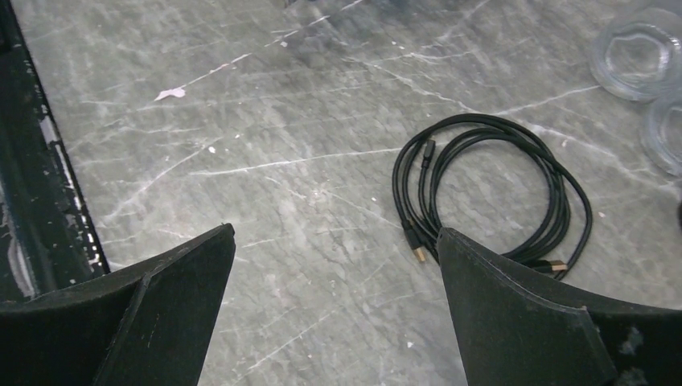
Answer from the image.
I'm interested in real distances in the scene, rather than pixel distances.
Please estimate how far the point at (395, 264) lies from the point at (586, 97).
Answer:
My estimate is 0.270 m.
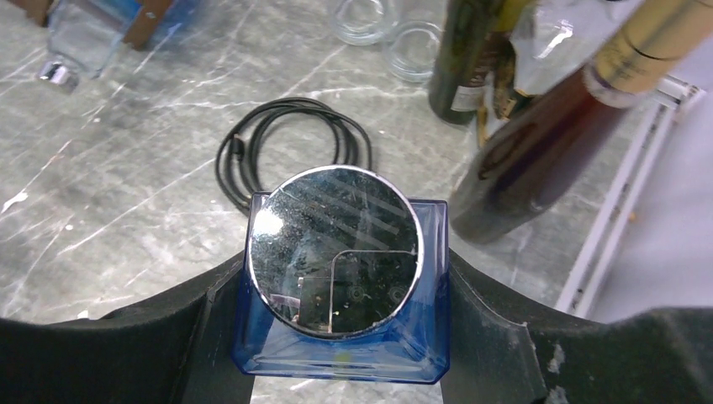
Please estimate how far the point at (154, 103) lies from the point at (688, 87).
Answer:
My estimate is 0.699 m.
